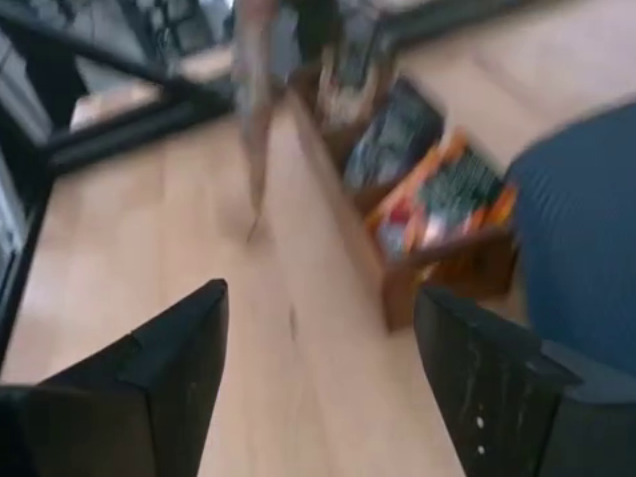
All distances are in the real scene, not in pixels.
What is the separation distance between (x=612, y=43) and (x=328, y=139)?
29.2 cm

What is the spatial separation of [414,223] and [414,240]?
0.038ft

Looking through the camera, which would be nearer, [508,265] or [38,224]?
[508,265]

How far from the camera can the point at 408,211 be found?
0.277 m

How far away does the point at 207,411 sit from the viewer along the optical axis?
8.9 cm

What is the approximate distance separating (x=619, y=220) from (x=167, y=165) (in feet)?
1.285

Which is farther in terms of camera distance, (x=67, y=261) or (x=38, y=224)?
(x=38, y=224)

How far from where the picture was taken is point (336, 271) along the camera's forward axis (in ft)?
1.029

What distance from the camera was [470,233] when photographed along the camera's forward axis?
23.2 cm

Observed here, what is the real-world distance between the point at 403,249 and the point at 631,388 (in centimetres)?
20.6

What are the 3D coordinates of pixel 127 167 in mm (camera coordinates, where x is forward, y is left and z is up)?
(466, 213, 80)

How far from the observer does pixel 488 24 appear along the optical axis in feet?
1.615

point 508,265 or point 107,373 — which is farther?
point 508,265

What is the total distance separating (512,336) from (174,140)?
464 millimetres

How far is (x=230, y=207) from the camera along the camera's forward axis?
0.384 m

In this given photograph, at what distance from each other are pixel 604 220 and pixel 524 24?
0.290 m

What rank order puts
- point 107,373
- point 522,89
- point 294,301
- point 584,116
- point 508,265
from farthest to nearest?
point 522,89 > point 584,116 > point 294,301 > point 508,265 > point 107,373

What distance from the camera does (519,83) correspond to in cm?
41.3

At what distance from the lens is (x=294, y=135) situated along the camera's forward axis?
43.5 centimetres

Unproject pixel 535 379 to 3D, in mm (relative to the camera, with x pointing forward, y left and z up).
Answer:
(66, -32, -21)

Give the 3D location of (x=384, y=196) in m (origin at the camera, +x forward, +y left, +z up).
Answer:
(0.299, -0.045, 0.029)

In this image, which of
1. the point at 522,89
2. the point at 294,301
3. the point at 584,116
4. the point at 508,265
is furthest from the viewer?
the point at 522,89

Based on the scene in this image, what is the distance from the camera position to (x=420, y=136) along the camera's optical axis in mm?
292
